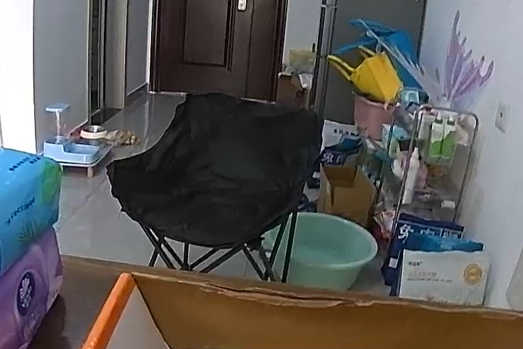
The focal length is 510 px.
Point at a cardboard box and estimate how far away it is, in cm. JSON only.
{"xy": [346, 192], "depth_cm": 201.4}
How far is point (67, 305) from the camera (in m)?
0.388
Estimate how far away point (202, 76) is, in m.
4.428
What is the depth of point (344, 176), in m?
2.225
